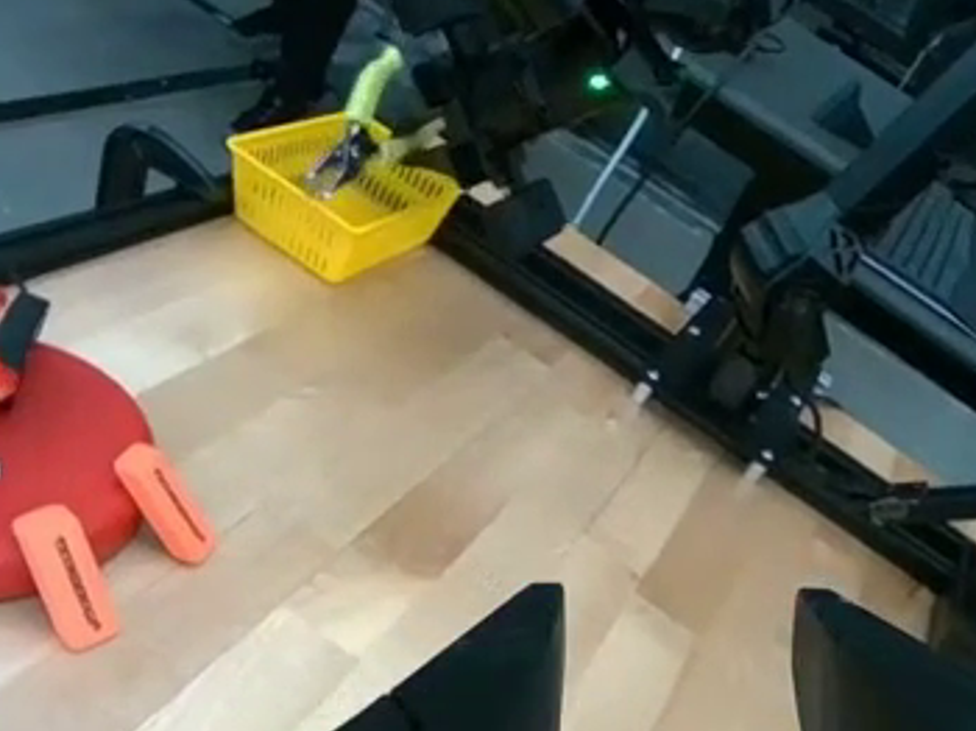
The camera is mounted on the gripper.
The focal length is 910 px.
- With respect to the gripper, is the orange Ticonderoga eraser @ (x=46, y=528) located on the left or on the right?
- left
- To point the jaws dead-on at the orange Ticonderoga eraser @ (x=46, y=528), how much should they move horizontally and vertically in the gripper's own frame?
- 23.1 centimeters to the left; 9.2 centimeters down
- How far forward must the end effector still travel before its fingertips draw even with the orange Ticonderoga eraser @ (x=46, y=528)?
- 23.5 centimeters
